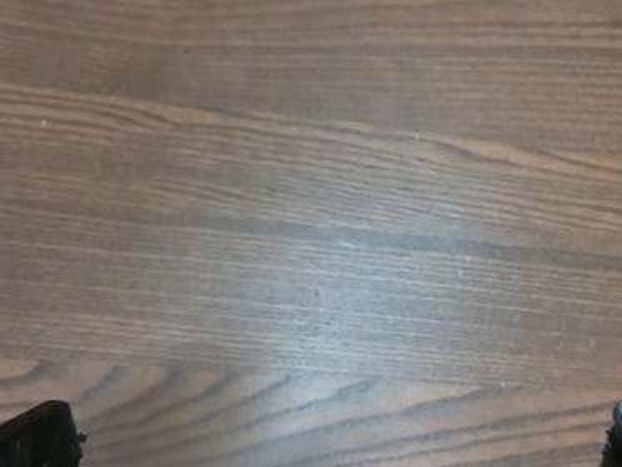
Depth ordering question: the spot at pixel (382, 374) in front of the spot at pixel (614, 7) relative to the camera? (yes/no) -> yes
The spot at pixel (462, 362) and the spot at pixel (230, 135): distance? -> about 20.1 cm
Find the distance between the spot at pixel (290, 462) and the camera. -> about 29.9 cm
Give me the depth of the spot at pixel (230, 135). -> about 34.7 cm
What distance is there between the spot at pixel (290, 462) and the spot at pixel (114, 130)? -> about 22.2 cm
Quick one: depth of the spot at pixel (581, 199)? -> about 36.3 cm
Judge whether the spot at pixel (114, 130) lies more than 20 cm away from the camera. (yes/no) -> yes
